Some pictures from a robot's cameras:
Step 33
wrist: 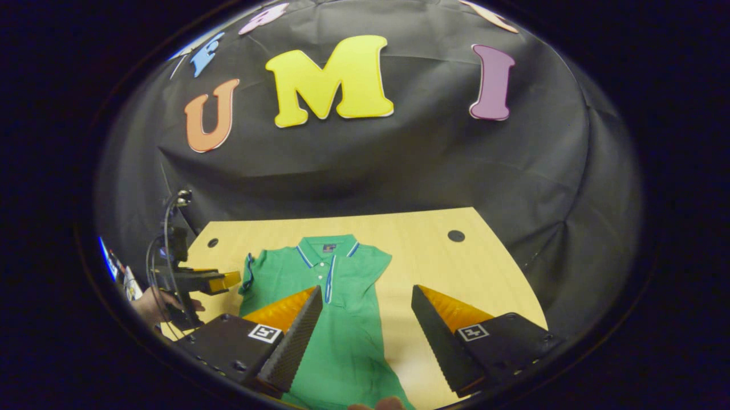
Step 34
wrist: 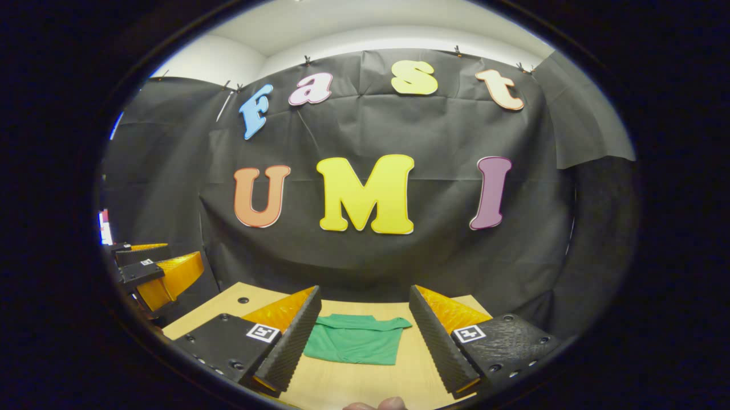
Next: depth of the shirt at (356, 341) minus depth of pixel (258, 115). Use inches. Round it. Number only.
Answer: -12
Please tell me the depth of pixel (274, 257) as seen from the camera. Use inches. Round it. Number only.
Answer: 28
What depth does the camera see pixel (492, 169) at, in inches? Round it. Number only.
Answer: 22
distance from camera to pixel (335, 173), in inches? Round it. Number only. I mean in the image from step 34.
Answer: 27
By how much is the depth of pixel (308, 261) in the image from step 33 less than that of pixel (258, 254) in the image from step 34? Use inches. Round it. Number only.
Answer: 11
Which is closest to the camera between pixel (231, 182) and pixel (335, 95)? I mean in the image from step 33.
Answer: pixel (335, 95)
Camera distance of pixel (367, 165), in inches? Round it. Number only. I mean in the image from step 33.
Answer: 21
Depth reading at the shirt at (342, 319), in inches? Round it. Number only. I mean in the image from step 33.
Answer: 12
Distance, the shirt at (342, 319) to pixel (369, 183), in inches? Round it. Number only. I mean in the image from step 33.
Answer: 17
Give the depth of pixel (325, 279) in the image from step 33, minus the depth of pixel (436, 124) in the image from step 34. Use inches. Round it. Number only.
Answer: -9
